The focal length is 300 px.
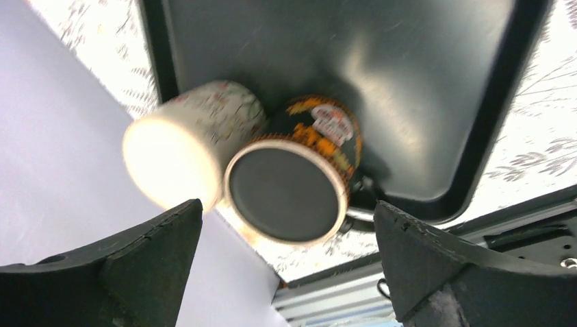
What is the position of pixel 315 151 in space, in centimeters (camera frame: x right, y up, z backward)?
(1.9, 0.8, -21.1)

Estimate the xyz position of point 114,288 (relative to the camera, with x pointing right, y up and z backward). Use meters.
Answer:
(-0.045, -0.032, -0.075)

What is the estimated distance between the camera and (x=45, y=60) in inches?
14.85

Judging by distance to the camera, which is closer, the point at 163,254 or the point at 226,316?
the point at 163,254

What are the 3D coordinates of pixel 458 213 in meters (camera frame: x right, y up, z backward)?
(0.169, -0.050, -0.289)

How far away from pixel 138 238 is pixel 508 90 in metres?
0.27

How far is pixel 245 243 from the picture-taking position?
48.5 cm

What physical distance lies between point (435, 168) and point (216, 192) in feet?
0.72

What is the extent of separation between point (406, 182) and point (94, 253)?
0.30 metres

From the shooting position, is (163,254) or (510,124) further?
(510,124)

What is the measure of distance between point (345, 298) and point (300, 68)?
1.089 ft

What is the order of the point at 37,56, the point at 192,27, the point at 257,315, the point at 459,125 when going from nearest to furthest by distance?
the point at 459,125
the point at 192,27
the point at 37,56
the point at 257,315

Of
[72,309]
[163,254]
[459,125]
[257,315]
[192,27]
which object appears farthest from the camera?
[257,315]

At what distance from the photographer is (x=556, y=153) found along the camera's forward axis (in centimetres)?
26.0

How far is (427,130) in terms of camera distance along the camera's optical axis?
0.28 meters

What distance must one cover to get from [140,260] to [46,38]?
429 mm

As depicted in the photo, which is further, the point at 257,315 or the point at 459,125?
the point at 257,315

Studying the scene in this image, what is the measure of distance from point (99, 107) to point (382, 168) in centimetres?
37.4

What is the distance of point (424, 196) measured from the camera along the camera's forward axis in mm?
318

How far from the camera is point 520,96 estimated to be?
24.8 centimetres

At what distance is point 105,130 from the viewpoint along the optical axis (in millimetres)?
398

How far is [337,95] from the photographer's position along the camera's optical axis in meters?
0.29

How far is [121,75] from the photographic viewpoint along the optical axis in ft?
1.19
